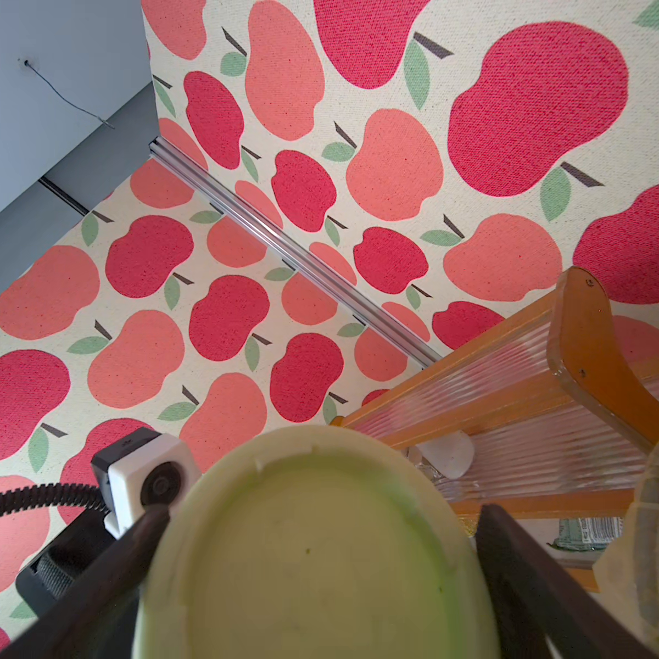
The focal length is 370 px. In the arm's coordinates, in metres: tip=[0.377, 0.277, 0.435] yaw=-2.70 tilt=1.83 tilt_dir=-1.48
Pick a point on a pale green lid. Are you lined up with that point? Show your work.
Pale green lid: pixel (315, 554)
Where the gripper would land if it went straight down: (322, 528)
Offset right in the image: about -0.003 m
Offset up in the image: about -0.008 m
Image right, in the arm's axes = (cos(yaw), sin(yaw)) = (cos(-2.70), sin(-2.70)) = (-0.904, -0.427)
Image up, in the arm's axes = (-sin(yaw), cos(yaw)) = (0.427, -0.904)
Move = offset right * image right + offset up * image up = -0.003 * (-0.904, -0.427) + (-0.008) * (0.427, -0.904) = (-0.001, 0.009) m
Target = tip + move = (0.377, 0.277) + (-0.001, 0.009) = (0.376, 0.286) m
Length of the move = sqrt((-0.001)^2 + 0.009^2) = 0.009 m
Lined up (within 0.02 m)? 0.009 < 0.02, so yes
